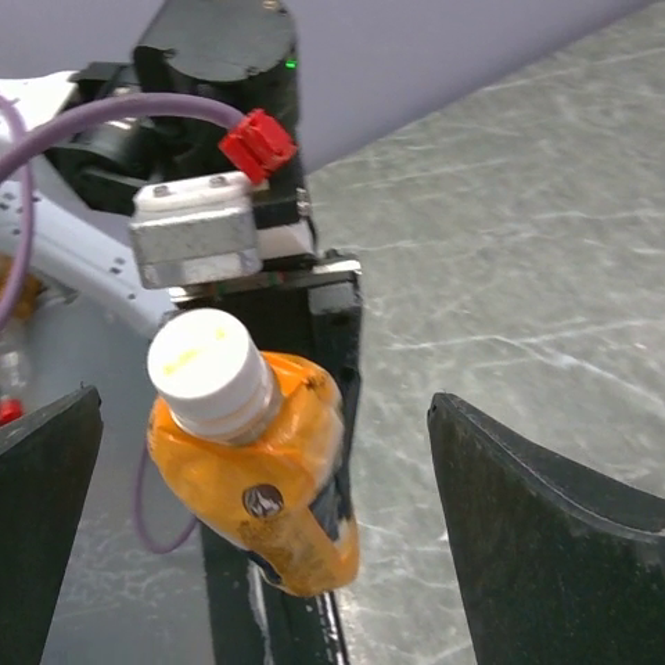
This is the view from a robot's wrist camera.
Gripper needs clearance from the white cap at (211, 377). Right or left?
[A] left
[B] right
Answer: B
Is the bottle at (247, 421) within 1 centimeter of the gripper fingertips along a straight line?
[A] Yes
[B] No
Answer: B
